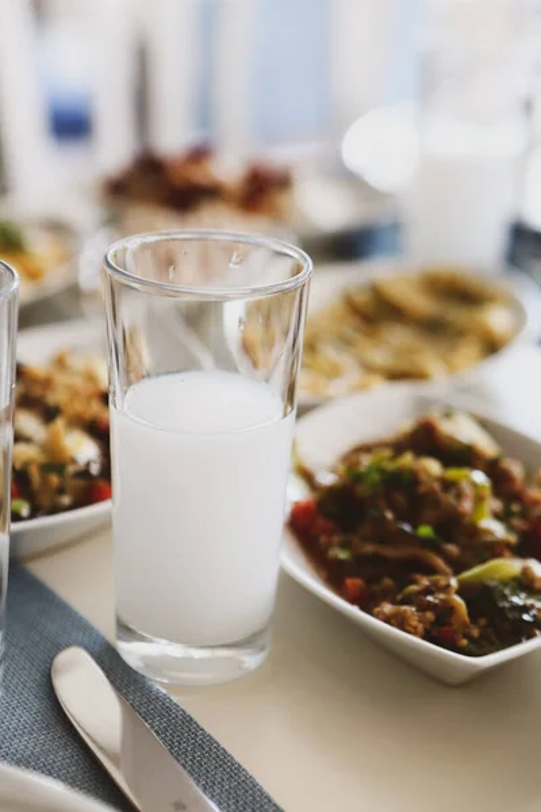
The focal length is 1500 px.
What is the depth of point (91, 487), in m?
0.590
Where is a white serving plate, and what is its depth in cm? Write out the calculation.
Position in the image: (79, 517)
Opposite edges: (52, 547), (62, 322)
Size in the image = √((62 - 52)² + (547 - 322)²) = 225 px
Real size ≈ 8.5 cm
Distance from the camera = focal length × real size / size in the image = 1500 × 8.5 / 225 = 56.7 cm
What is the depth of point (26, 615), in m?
0.541
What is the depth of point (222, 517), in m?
0.494
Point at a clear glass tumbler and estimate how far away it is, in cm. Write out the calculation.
Position in the image: (202, 443)
Opposite edges: (190, 682), (210, 232)
Size in the image = √((210 - 190)² + (682 - 232)²) = 450 px
Real size ≈ 15.0 cm
Distance from the camera = focal length × real size / size in the image = 1500 × 15.0 / 450 = 50.0 cm
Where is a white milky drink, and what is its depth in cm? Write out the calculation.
Position in the image: (198, 506)
Opposite edges: (192, 644), (206, 374)
Size in the image = √((206 - 192)² + (644 - 374)²) = 270 px
Real size ≈ 9.0 cm
Distance from the camera = focal length × real size / size in the image = 1500 × 9.0 / 270 = 50.0 cm
